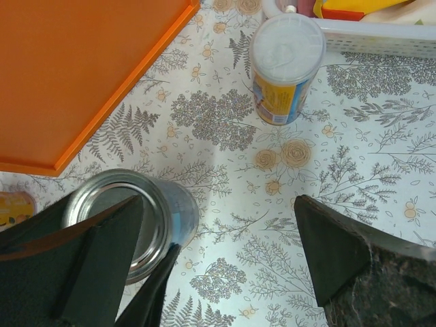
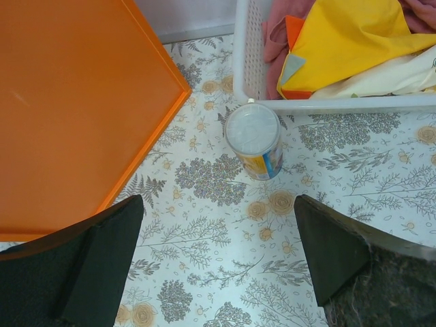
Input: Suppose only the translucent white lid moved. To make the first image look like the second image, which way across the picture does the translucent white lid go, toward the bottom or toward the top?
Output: toward the bottom
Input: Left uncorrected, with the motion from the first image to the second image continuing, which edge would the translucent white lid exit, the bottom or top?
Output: bottom
